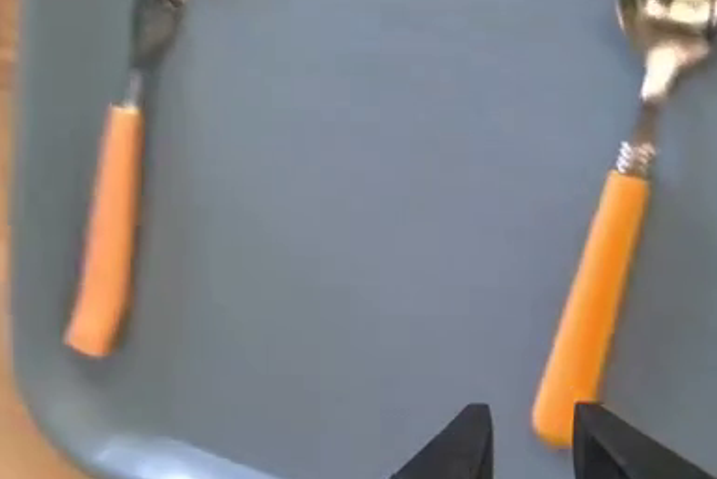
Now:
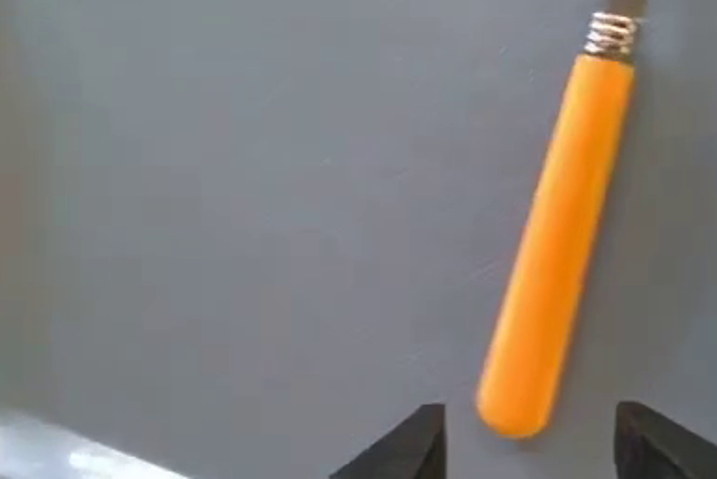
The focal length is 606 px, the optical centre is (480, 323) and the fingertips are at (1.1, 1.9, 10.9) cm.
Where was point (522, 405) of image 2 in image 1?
[564, 420]
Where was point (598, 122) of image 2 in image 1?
[624, 219]
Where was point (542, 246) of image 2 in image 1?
[583, 304]
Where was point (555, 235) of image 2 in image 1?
[593, 296]
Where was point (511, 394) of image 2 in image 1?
[556, 411]
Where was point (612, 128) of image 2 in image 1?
[634, 223]
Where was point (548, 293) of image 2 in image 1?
[587, 337]
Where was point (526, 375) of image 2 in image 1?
[569, 397]
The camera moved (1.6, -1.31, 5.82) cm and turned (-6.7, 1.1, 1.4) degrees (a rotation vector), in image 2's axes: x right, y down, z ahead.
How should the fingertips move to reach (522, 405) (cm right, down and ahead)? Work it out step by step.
In image 1: (564, 420)
Lens distortion: small
Corrected for the turn = (564, 420) rotated by (6.7, -1.1, -1.4) degrees = (553, 346)
Parallax in y = 346 - 405 = -59 px
Pixels from centre = 346 - 323 = 23 px
Depth = (focal length * move down - pixels from centre * move ahead) / parallax = (606 * (-1.31) - 23 * 5.82) / (-59) = (-793.86 - 133.86) / (-59) = -927.72 / (-59) = 15.7 cm
Right of the camera = (x - centre x) * depth / focal length = (522 - 480) * 15.7 / 606 = 1.1 cm
Down from the camera = (y - centre y) * depth / focal length = (405 - 323) * 15.7 / 606 = 2.1 cm
From the fingertips = (right, down, depth) - fingertips = (1.1, 2.1, 15.7) - (1.1, 1.9, 10.9) = (0.0, 0.2, 4.8) cm
Between the fingers? no
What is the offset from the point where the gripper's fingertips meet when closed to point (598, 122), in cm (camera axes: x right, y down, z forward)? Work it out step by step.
In image 1: (624, 219)
Lens distortion: small, but the point shifts too little to triangulate reliably
Depth ≈ 13.9 cm
Right of the camera = (x - centre x) * depth / focal length = (598 - 480) * 13.9 / 606 = 2.7 cm
Down from the camera = (y - centre y) * depth / focal length = (122 - 323) * 13.9 / 606 = -4.6 cm
From the fingertips = (right, down, depth) - fingertips = (2.7, -4.6, 13.9) - (1.1, 1.9, 10.9) = (1.6, -6.5, 3.0) cm
Between the fingers? no
